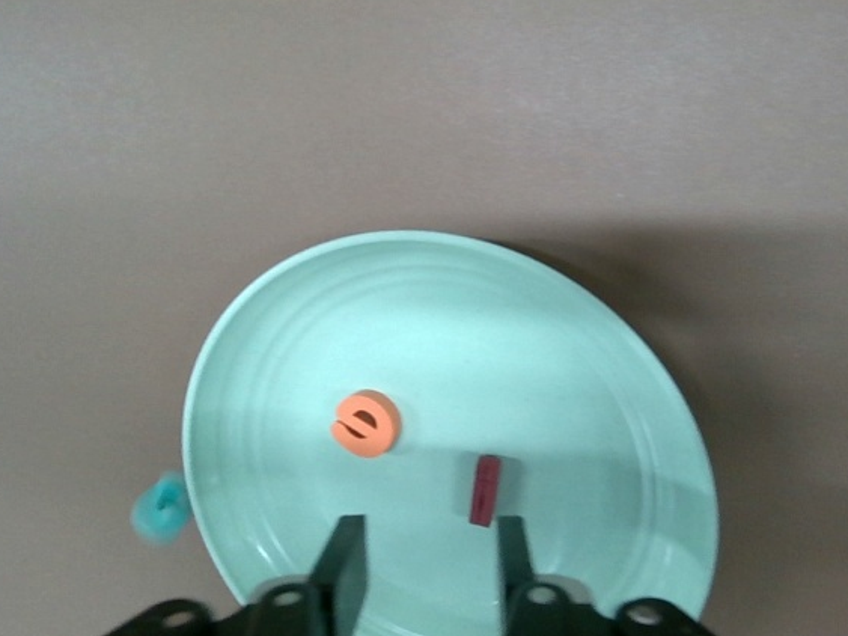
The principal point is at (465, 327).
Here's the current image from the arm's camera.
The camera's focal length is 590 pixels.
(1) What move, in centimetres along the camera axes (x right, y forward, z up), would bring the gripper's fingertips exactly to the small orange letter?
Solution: (-2.8, 5.7, 2.5)
